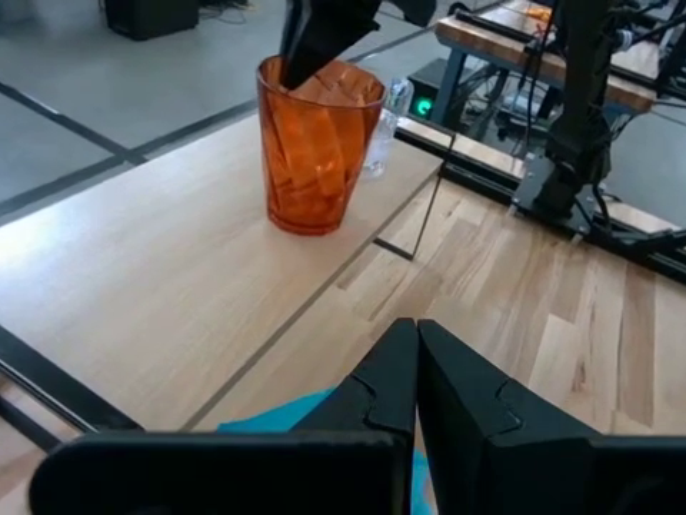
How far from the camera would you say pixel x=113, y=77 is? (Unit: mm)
2671 mm
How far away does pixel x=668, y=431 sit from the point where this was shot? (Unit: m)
0.447 m
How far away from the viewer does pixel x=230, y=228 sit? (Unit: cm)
35.1 cm
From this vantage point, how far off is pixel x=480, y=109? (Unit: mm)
2745 mm
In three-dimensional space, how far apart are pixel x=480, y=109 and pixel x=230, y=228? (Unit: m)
2.709 m
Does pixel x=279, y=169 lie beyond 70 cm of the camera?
no
